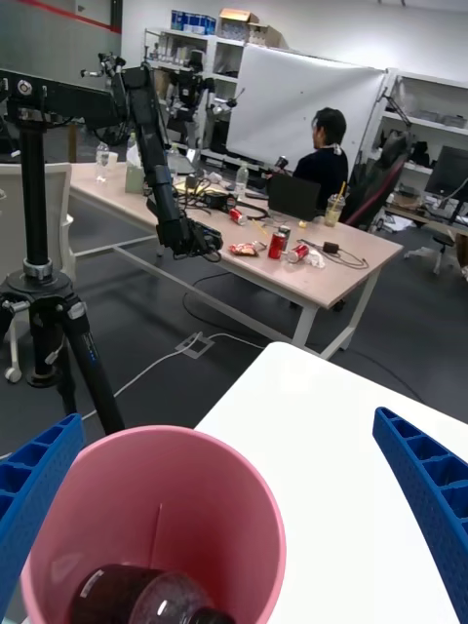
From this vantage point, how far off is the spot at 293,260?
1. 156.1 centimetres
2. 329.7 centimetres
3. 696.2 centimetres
1
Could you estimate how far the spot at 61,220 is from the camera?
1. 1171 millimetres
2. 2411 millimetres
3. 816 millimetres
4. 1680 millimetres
4
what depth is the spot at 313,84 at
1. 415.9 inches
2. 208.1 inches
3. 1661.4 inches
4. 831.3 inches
2
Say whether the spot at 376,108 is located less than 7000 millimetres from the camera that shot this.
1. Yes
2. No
1
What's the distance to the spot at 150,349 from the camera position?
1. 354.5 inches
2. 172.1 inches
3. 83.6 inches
3
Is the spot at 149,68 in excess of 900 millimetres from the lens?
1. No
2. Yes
1
